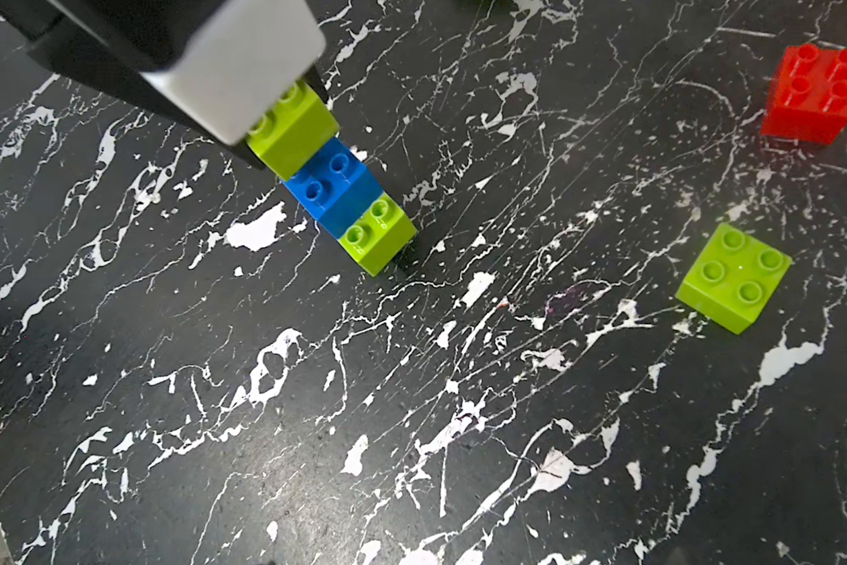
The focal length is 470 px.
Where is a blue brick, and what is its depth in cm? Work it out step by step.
Pixel: (336, 187)
Endpoints: (310, 212), (361, 162)
Span in the image = √((361 - 310)² + (212 - 162)²) = 71 px
Physical span ≈ 3.1 cm
Distance from the camera = focal length · physical span / span in the image = 470 · 3.1 / 71 = 20.5 cm
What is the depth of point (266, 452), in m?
0.241
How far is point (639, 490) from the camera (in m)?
0.200
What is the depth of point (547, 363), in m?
0.222
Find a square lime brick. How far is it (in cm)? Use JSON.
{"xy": [731, 281], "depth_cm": 19.5}
